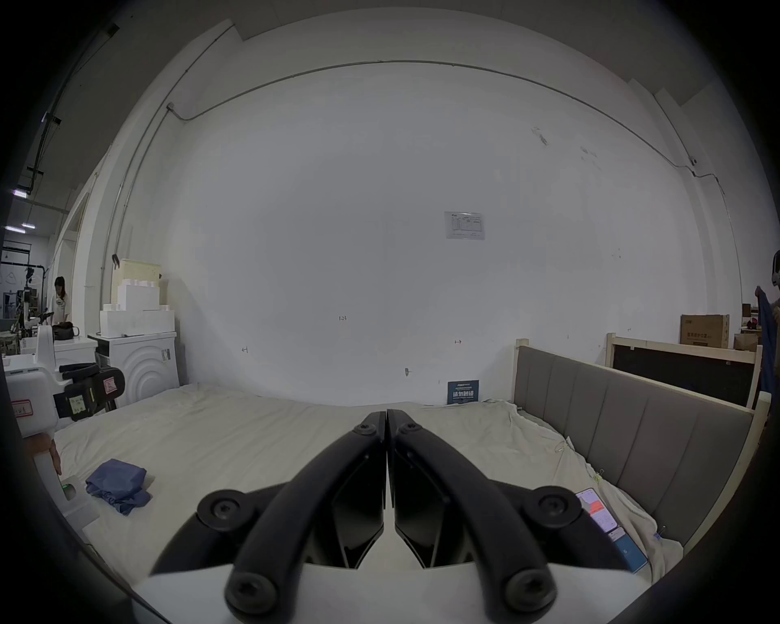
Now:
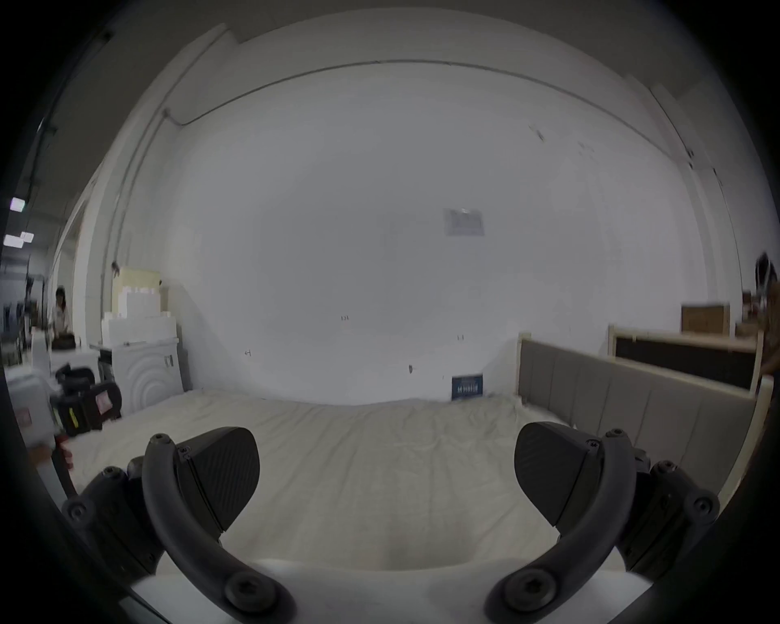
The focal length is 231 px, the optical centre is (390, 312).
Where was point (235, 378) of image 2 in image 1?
[231, 374]
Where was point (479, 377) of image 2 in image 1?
[475, 382]
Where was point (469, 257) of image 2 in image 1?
[469, 261]
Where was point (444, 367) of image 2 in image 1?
[440, 371]
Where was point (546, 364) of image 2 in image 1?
[542, 371]
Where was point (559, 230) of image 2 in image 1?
[561, 236]
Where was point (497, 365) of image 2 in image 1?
[494, 370]
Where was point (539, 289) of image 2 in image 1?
[539, 295]
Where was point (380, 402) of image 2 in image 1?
[375, 404]
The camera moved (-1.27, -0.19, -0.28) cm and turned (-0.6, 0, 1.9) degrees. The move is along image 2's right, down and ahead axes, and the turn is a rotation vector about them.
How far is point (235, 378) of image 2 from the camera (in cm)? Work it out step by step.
Match in image 1: (231, 374)
Lens distortion: too large to triangulate
Depth ≈ 123.6 cm
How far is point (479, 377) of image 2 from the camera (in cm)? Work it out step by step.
Match in image 1: (475, 382)
Lens distortion: small
Without the rotation = (475, 382) rotated by (0.6, 0, -1.9) degrees = (477, 377)
Disparity in x = 477 − 479 = -2 px, too small to triangulate
Depth ≈ 118.1 cm
